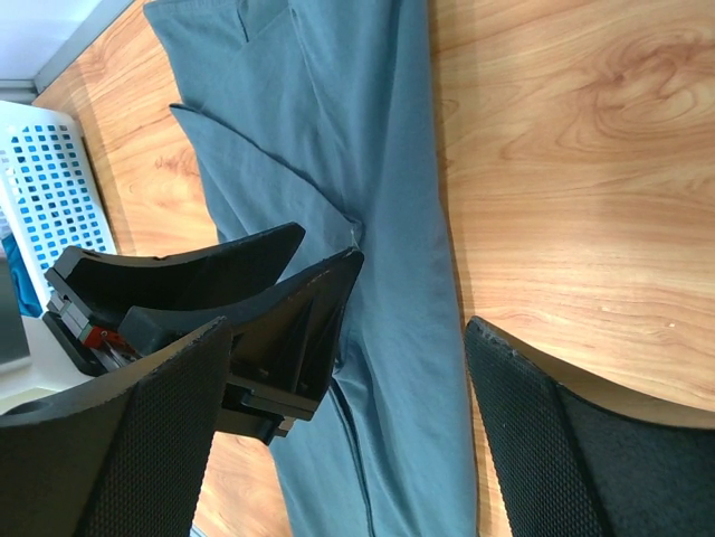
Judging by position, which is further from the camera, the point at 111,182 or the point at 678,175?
the point at 111,182

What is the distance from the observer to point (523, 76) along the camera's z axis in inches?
7.09

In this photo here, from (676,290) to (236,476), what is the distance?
0.52 metres

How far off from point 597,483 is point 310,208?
0.23 meters

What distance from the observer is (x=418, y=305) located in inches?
9.47

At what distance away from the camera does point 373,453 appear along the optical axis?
0.30 m

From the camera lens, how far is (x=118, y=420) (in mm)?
75

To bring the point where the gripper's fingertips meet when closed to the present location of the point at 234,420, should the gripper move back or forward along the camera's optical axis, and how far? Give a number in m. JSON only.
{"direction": "forward", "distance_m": 0.030}

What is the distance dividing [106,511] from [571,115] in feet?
0.63

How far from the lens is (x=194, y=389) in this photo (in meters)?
0.11

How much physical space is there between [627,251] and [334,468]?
28.8 cm

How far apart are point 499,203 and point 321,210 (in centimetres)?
11.0

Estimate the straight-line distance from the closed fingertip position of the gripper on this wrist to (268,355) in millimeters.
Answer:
56

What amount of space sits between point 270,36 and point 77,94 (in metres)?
0.38

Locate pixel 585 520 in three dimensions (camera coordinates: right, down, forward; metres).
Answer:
(0.041, 0.045, 0.075)

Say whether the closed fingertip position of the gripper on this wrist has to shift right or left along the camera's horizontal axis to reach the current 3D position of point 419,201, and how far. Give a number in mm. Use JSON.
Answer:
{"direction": "right", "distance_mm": 34}

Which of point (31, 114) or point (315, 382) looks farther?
point (31, 114)

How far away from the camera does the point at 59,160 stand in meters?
0.50

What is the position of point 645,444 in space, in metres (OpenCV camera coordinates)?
(0.040, 0.024, 0.058)

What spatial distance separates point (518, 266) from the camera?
0.21m

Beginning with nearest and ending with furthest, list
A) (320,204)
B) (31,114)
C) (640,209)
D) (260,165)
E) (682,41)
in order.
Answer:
(682,41) → (640,209) → (320,204) → (260,165) → (31,114)

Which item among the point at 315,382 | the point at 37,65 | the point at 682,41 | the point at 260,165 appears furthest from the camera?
the point at 37,65

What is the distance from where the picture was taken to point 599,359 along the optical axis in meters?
0.20

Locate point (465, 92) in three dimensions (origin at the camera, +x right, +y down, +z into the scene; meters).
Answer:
(0.052, -0.080, 0.199)

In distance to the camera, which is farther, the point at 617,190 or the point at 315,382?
the point at 315,382

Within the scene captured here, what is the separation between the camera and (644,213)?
16.6cm

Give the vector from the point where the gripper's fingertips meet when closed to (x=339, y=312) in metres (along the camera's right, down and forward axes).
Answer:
(-0.006, 0.003, 0.070)
